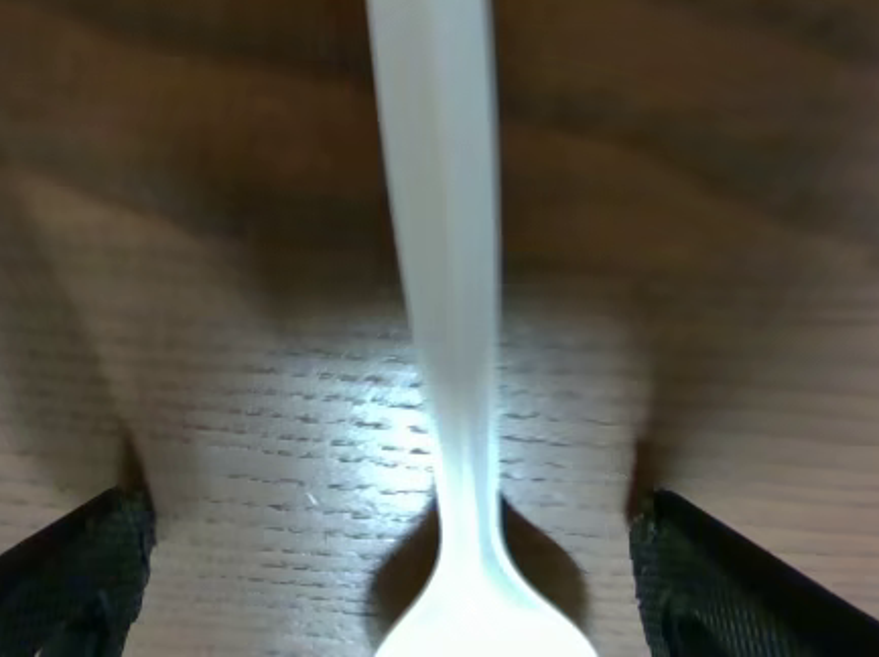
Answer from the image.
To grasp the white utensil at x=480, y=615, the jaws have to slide right.
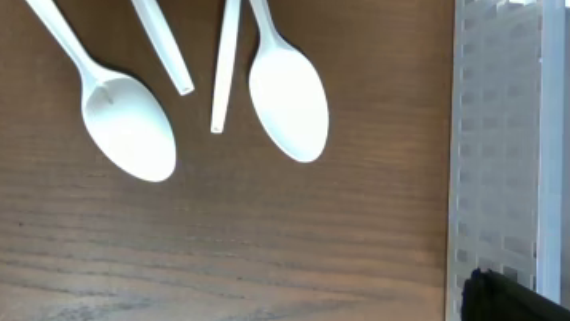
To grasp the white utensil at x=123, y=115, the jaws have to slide left.
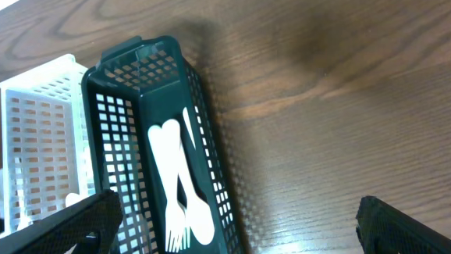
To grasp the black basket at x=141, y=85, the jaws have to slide left.
